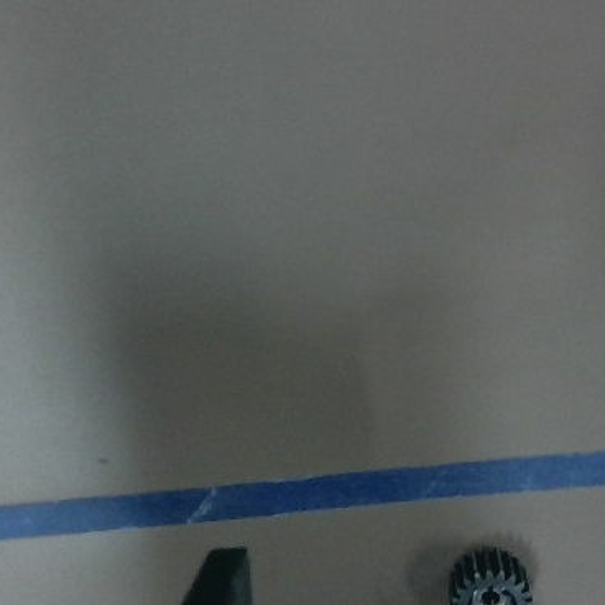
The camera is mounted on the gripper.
The gripper needs to line up with the small black toothed bearing gear at (490, 597); what side-to-side move does that take, in millimeters? No need to be exact.
right 10 millimetres
Determine if the end effector, advanced 77 millimetres along its pointing direction, would still be short of the small black toothed bearing gear at (490, 597). Return a boolean.
false
Need the vertical delta between the gripper's pointing axis and the small black toothed bearing gear at (490, 597) in tool coordinates. I need it in millimeters. No need to be exact.
down 31 millimetres
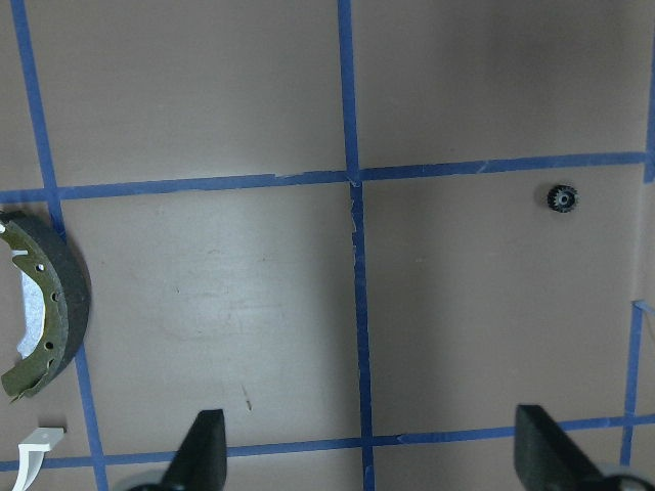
The gripper needs to line up with the small black toothed bearing gear at (563, 196); what side-to-side move does that take, in millimeters? No need to be exact.
right 175 millimetres
Determine if the end effector, advanced 100 millimetres along its pointing direction, would still be short of the small black toothed bearing gear at (563, 196). Return a boolean.
true
Need the vertical delta between the gripper's pointing axis and the small black toothed bearing gear at (563, 196) in tool coordinates. I need it in millimeters. No need to be exact.
up 72 millimetres
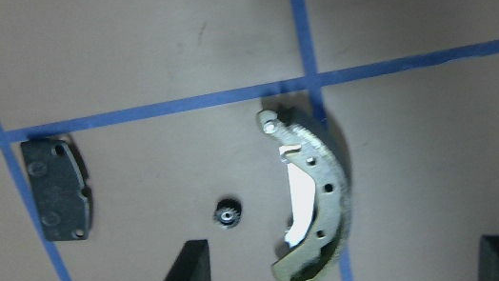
The gripper needs to line up with the small black toothed bearing gear at (227, 215); what side-to-side move does that take, in millimeters? No need to be exact.
left 78 millimetres
Determine if the end effector, advanced 100 millimetres along its pointing direction, would still be short of the small black toothed bearing gear at (227, 215). Return a boolean.
true
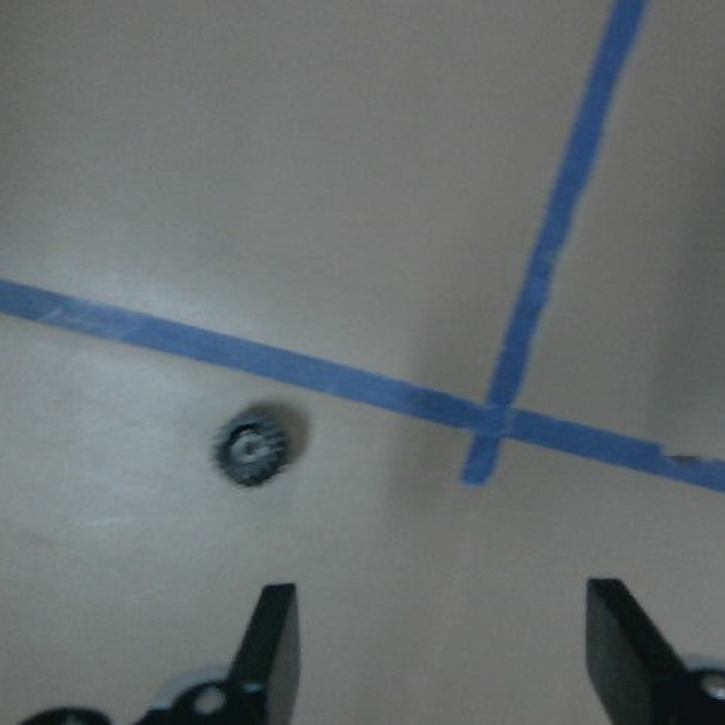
The gripper needs to line up with the small black toothed bearing gear at (252, 441); what side-to-side move does that take, in millimeters? No need to be exact.
left 55 millimetres
Determine if the end effector, advanced 130 millimetres along its pointing direction, would still be short of the small black toothed bearing gear at (252, 441). Return a boolean.
false
